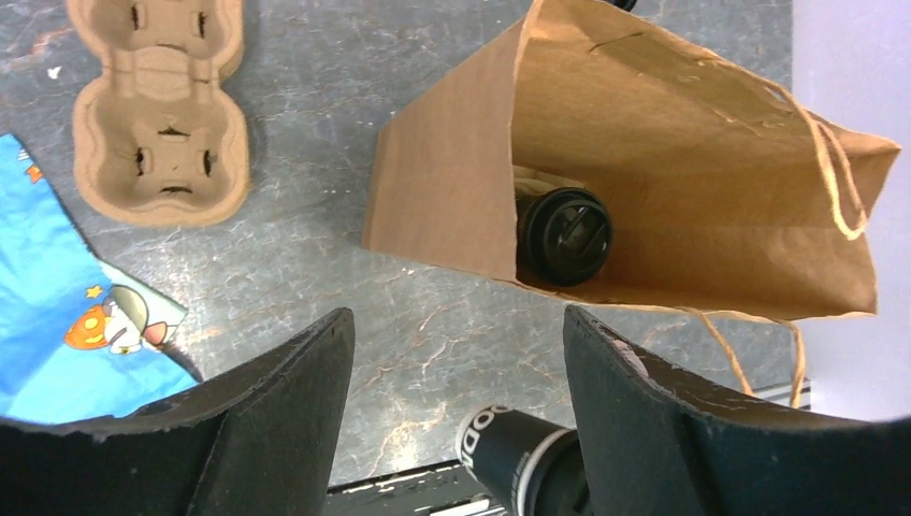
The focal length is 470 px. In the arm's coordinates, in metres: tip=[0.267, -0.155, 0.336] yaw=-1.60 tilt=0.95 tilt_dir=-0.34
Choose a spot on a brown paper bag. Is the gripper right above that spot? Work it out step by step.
Brown paper bag: at (735, 183)
Where the gripper would land: (328, 281)
Offset right in the image ≈ 0.276 m
Offset up in the image ≈ 0.076 m
Image right, in the arm's axes = (cos(yaw), sin(yaw)) = (cos(-1.60), sin(-1.60)) = (-0.029, -1.000)
Image up, in the arm's axes = (-sin(yaw), cos(yaw)) = (1.000, -0.029)
Move = offset right × image right + offset up × image up = 0.276 × (-0.029, -1.000) + 0.076 × (1.000, -0.029) = (0.068, -0.278) m
New position = tip + move = (0.267, -0.155) + (0.068, -0.278) = (0.335, -0.433) m
Length of the move = √(0.068² + (-0.278)²) = 0.286 m
Lined up (within 0.02 m)? 0.286 ≥ 0.02, so no
